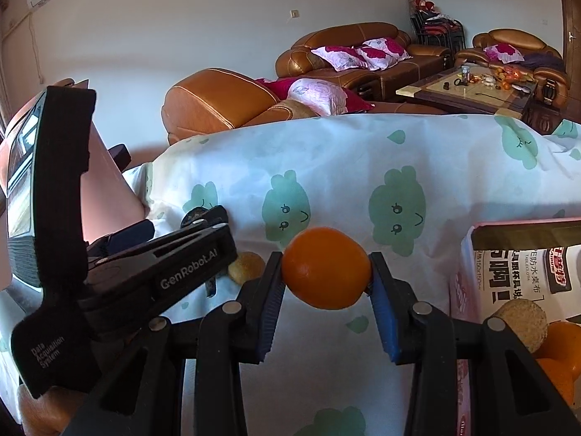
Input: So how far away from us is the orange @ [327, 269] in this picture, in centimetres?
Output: 9.8
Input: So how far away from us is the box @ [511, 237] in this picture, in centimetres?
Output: 12.7
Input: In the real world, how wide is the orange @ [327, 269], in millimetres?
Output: 37
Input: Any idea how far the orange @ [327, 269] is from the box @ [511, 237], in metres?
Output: 0.120
